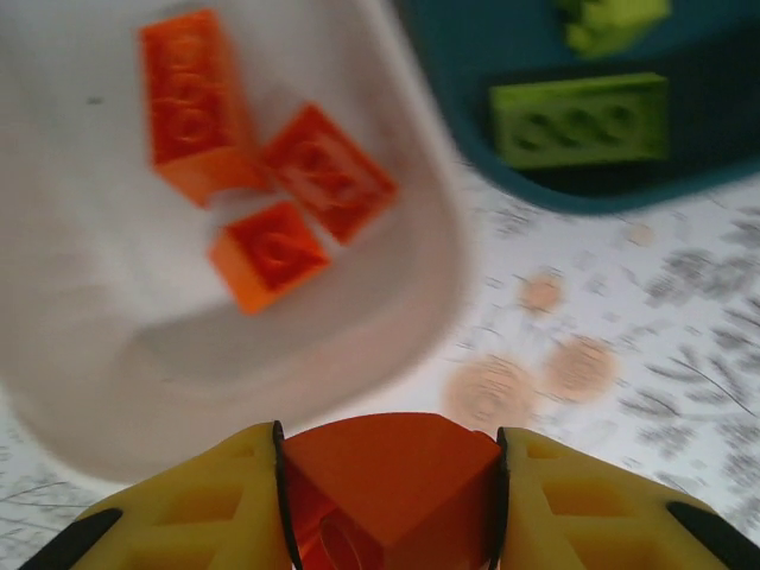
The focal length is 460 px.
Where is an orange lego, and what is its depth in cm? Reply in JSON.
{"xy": [312, 157], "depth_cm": 17.7}
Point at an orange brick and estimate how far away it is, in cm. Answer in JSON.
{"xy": [265, 254], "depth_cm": 17.8}
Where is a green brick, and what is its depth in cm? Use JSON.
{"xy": [600, 119], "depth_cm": 18.1}
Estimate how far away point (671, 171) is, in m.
0.19
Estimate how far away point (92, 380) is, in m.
0.18
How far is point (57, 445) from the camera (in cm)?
15.1
